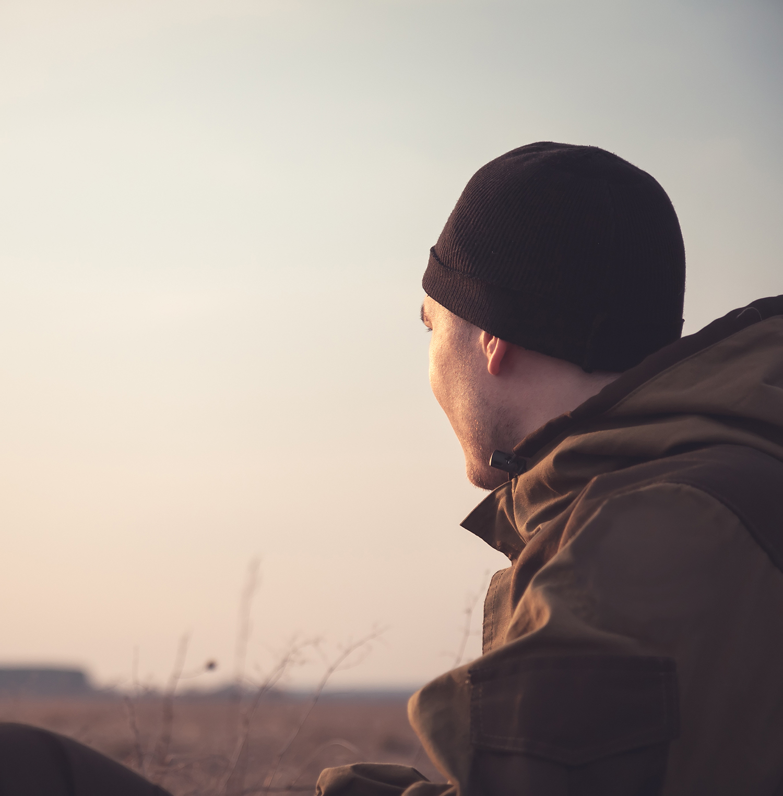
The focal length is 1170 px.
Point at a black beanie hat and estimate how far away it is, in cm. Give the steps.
Location: (563, 256)
Endpoints: (448, 220), (683, 292)
Apparent span = sqrt((683 - 448)**2 + (292 - 220)**2) = 246 px
True span ~ 22.5 cm
Depth = focal length * true span / apparent span = 1170 * 22.5 / 246 = 107.0 cm
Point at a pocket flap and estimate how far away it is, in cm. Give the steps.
Location: (573, 706)
Endpoints: (472, 711), (677, 701)
Apparent span = sqrt((677 - 472)**2 + (711 - 701)**2) = 205 px
True span ~ 13.8 cm
Depth = focal length * true span / apparent span = 1170 * 13.8 / 205 = 78.8 cm
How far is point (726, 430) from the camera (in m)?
0.890
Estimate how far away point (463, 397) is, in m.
1.127
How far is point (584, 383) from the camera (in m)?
1.067
